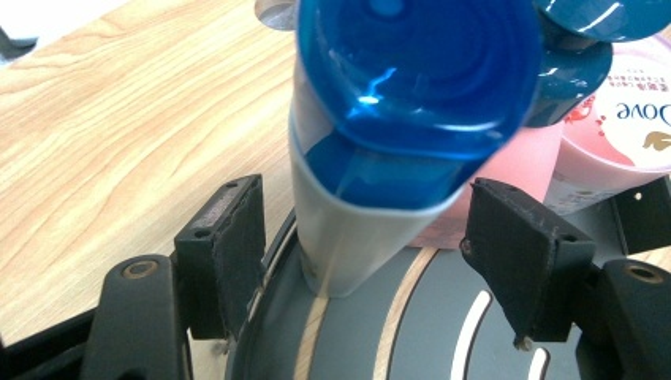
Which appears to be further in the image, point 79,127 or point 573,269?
point 79,127

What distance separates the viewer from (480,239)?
0.324 ft

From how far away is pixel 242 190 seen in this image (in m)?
0.093

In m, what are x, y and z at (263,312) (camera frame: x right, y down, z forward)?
(-0.038, 0.065, 0.181)

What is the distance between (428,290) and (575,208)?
9.8 cm

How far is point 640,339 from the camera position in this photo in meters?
0.051

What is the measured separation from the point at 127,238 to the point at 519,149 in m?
0.201

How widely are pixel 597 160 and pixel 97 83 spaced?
298 millimetres

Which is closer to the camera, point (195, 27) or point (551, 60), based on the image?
point (551, 60)

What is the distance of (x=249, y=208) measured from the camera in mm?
92

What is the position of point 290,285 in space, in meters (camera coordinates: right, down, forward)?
(-0.025, 0.053, 0.190)

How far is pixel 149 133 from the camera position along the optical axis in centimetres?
22.1

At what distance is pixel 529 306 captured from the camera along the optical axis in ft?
0.258

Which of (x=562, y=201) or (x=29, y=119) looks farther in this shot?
(x=29, y=119)

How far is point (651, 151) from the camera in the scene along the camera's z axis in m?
0.155

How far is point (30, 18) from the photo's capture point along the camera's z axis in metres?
0.977

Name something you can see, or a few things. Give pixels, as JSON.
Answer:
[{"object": "grey bottle", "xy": [348, 246]}]

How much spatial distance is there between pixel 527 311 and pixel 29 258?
0.239 meters
